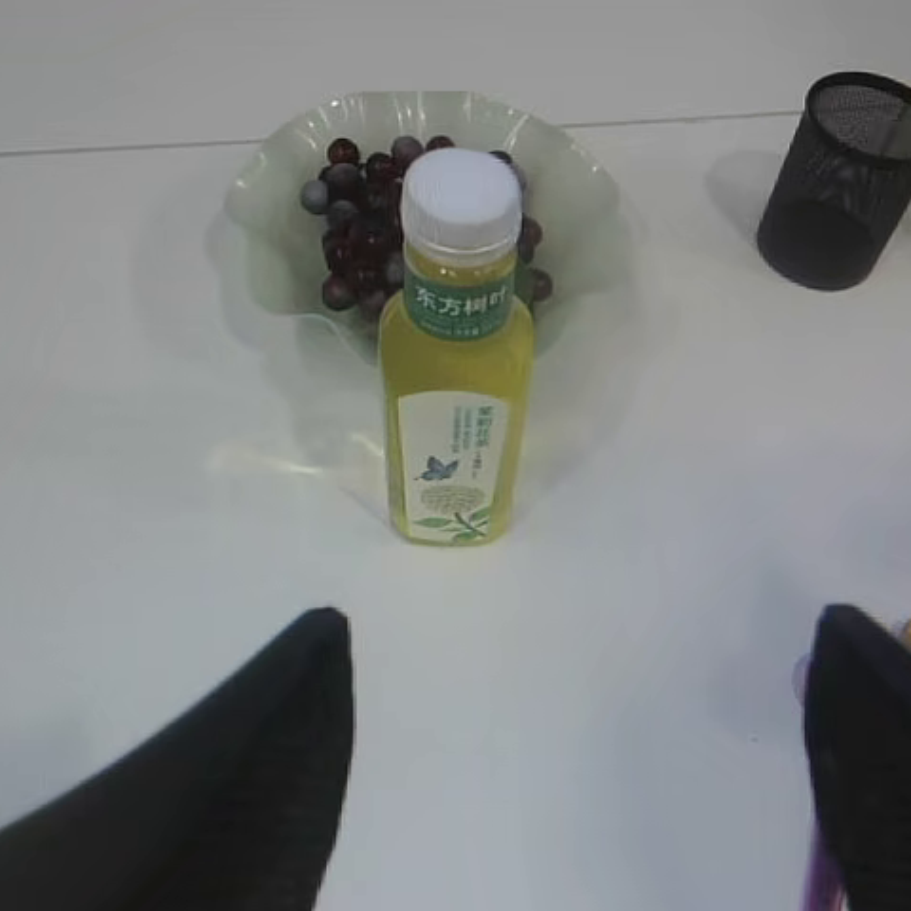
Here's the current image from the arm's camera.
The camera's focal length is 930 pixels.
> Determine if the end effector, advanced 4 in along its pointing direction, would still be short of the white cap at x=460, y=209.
yes
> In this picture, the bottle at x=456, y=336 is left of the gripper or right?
left
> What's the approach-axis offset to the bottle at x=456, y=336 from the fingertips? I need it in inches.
9 in
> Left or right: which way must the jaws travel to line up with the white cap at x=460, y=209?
left
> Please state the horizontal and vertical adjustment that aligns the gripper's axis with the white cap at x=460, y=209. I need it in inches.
left 1 in / up 1 in
